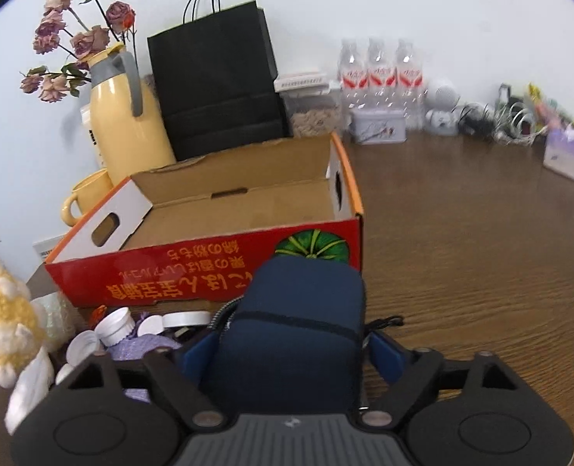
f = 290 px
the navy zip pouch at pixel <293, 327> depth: 4.8 in.
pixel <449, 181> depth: 14.4 in.
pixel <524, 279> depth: 7.7 in.
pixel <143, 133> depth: 18.0 in.
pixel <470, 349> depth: 6.3 in.
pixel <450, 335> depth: 6.9 in.
